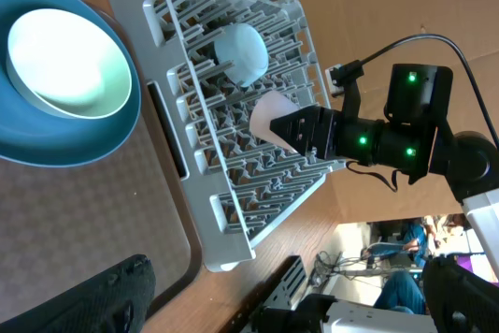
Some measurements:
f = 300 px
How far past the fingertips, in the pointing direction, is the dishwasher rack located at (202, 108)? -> 33.9 cm
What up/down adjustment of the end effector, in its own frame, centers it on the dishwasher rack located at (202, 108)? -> down 4.3 cm
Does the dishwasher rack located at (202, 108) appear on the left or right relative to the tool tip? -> left
